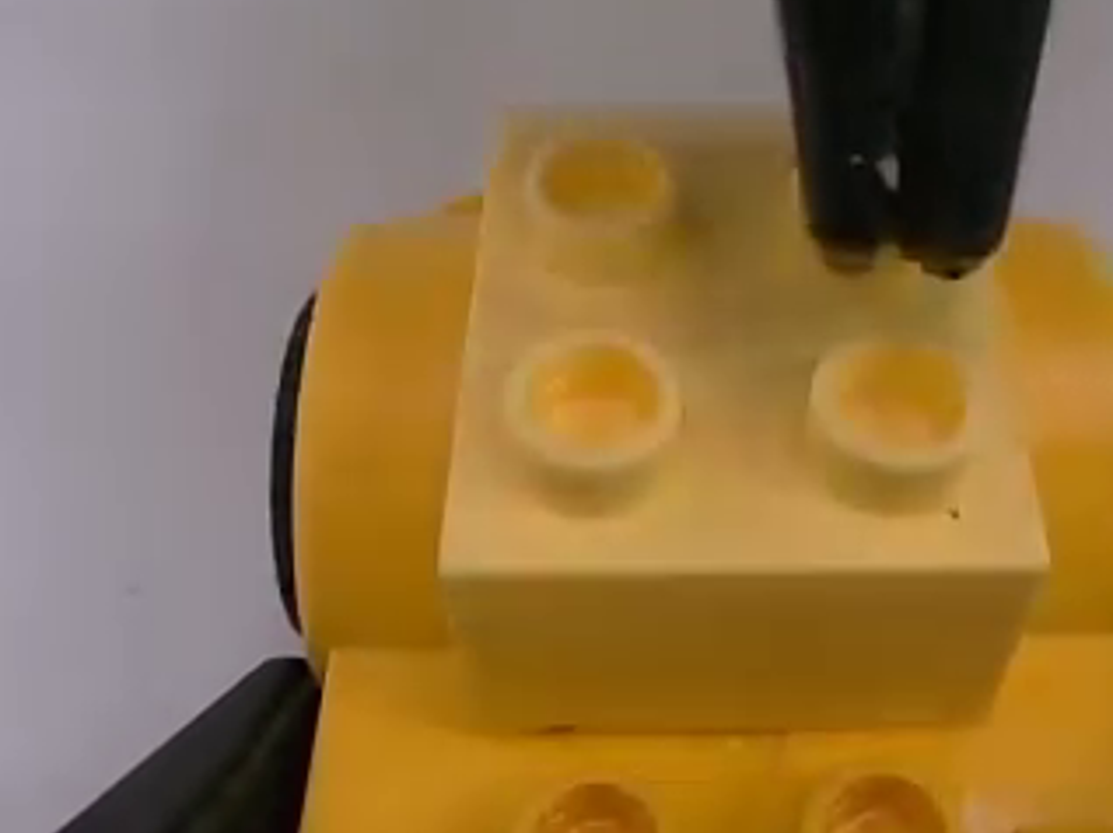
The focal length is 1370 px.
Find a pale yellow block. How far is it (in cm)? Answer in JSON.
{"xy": [736, 593], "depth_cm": 6.9}
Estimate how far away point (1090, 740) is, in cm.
7.9
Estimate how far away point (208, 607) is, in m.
0.110
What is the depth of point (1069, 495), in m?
0.083
